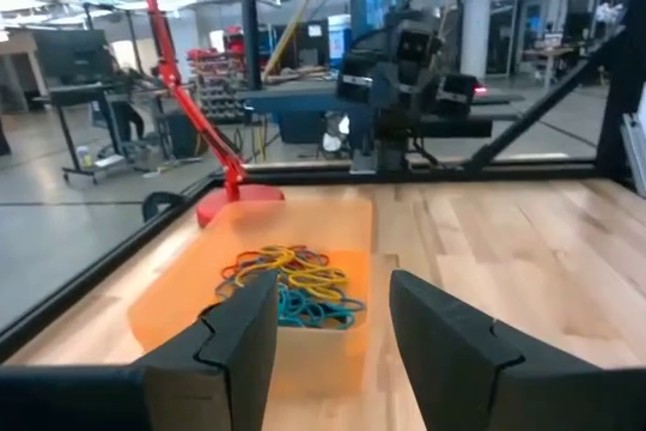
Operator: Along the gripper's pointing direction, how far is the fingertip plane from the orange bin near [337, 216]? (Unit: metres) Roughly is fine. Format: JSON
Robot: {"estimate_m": 0.32}
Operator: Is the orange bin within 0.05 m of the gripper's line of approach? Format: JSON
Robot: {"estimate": false}
